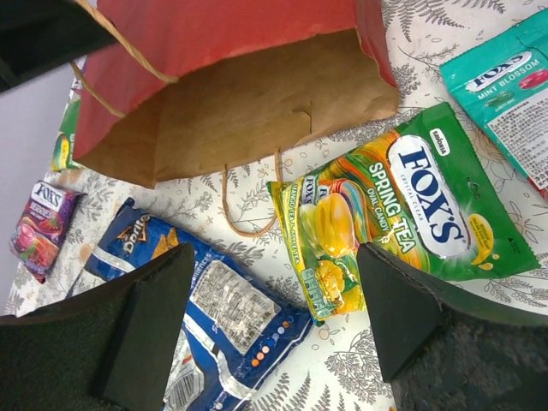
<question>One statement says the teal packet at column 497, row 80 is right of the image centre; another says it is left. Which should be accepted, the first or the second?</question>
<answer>the first</answer>
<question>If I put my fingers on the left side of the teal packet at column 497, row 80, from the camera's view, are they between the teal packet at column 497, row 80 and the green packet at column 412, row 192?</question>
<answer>yes</answer>
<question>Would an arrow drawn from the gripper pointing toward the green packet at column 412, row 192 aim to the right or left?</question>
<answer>right</answer>
